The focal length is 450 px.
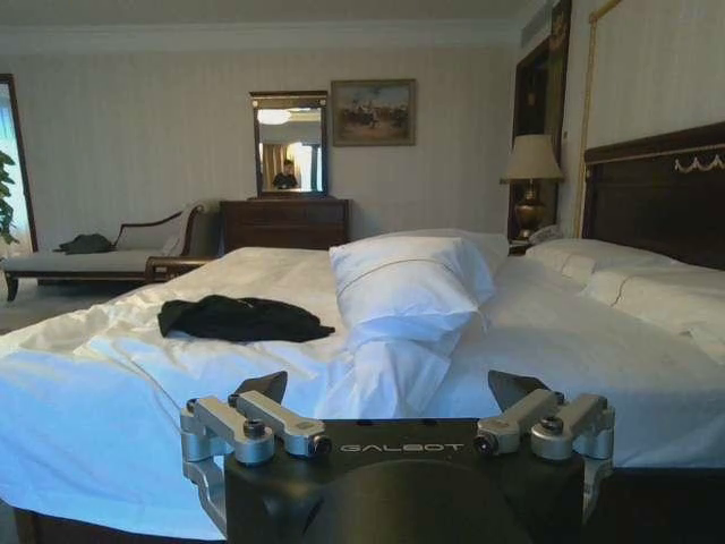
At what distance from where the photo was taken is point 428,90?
4120 mm

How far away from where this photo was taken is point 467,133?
13.717ft

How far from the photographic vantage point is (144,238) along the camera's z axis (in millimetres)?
4353

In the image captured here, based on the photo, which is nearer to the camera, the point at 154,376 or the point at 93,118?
the point at 154,376

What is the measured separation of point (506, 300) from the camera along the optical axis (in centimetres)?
155.1

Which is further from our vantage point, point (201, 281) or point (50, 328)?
point (201, 281)

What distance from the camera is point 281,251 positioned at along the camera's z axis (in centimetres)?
245.8

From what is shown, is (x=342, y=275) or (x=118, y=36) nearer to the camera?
(x=342, y=275)

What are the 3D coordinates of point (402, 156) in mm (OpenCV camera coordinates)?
(371, -1152, 4245)

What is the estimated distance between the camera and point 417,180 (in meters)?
4.282

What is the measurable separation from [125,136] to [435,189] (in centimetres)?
302.5

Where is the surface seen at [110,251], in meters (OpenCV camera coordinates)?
(-2.450, -0.263, 4.302)

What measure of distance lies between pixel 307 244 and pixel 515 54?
8.390 ft

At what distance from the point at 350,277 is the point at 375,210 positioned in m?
3.320

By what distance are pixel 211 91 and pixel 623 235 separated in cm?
368.3

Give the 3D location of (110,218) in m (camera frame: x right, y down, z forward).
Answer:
(-2.518, -0.598, 4.420)

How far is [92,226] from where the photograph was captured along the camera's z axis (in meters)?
4.439

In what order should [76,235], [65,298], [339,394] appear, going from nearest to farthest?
[339,394], [65,298], [76,235]

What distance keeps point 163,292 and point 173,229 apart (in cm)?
311.6

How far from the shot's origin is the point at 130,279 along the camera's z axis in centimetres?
383.7

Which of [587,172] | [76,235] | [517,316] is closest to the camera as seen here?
[517,316]

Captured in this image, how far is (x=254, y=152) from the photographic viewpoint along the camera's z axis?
4.266m

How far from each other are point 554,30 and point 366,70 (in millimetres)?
1655
